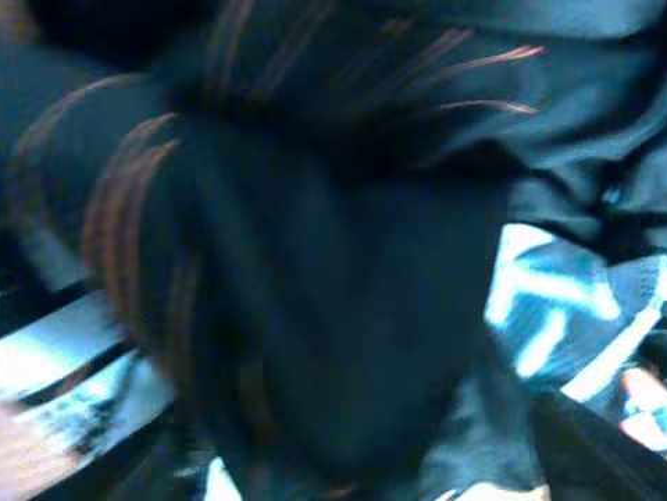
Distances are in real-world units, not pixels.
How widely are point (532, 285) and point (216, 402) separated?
0.284 ft

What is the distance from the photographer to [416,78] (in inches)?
4.39

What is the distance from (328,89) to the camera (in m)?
0.111

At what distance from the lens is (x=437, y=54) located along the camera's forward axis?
0.111m

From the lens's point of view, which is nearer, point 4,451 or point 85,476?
point 85,476

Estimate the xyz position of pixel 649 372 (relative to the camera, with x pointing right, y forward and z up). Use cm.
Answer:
(10.3, 13.6, -4.0)

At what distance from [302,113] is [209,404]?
68 millimetres

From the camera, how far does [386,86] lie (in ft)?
0.366

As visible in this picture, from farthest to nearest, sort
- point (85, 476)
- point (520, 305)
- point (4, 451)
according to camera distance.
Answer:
1. point (4, 451)
2. point (520, 305)
3. point (85, 476)

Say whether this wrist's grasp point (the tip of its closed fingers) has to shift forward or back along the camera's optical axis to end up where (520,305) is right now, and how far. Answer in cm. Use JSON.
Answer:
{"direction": "forward", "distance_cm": 2.5}

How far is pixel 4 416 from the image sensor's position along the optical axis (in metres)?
0.138

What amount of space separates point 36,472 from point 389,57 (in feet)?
0.516

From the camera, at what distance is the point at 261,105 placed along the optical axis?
109mm

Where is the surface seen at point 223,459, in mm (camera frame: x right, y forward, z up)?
(-21, 88, -40)

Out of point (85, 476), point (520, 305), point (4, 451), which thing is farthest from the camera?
point (4, 451)

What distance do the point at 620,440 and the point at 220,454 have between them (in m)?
0.070

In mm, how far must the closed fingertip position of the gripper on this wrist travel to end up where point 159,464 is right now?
42

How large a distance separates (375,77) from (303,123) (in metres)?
0.021

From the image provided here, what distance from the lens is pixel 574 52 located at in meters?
0.116

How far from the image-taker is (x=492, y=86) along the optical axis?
0.113 meters

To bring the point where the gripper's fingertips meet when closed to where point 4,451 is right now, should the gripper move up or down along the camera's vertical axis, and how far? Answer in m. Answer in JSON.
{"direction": "down", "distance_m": 0.025}

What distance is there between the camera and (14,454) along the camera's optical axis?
0.141 metres

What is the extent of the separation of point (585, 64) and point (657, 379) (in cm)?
10.2

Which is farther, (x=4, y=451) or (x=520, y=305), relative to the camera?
(x=4, y=451)

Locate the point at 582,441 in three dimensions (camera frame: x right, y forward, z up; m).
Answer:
(0.040, 0.068, -0.031)

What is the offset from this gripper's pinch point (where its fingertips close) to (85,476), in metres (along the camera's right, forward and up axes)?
(-0.041, -0.033, 0.004)
